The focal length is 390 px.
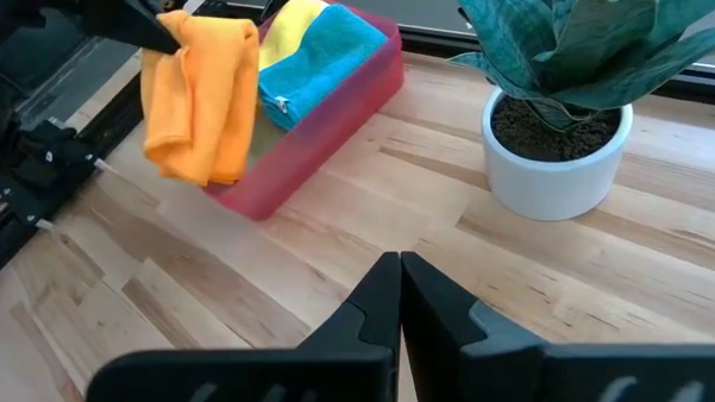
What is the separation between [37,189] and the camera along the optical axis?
21.56 inches

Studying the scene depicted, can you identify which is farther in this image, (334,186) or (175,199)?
(175,199)

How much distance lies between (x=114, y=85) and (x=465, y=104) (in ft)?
2.042

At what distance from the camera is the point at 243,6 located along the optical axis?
0.657 meters

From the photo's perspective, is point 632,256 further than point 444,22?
No

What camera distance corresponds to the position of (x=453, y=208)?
341 millimetres

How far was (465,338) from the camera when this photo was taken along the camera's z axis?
0.060 meters

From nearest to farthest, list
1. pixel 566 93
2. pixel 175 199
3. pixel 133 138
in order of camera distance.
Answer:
pixel 566 93 → pixel 175 199 → pixel 133 138

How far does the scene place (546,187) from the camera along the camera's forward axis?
26.8 cm

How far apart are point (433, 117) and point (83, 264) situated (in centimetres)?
45.4

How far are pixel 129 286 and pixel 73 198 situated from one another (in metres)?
0.226

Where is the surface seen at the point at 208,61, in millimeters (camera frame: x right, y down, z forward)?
(-128, -120, 335)

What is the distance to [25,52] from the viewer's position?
2.925 m

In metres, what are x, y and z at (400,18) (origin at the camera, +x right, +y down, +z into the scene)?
(0.056, -0.237, 0.500)

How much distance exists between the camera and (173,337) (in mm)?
376

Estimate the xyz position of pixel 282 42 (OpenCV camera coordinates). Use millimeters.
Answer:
(-90, -192, 469)

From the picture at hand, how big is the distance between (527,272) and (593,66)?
0.517ft

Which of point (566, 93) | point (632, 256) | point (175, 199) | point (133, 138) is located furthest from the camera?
point (133, 138)

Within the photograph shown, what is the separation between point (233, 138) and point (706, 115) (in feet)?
1.322

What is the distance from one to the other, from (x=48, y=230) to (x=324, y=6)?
48.1cm

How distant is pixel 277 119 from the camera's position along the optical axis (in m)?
0.402

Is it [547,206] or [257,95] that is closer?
[547,206]

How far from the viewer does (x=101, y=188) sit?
0.549 m
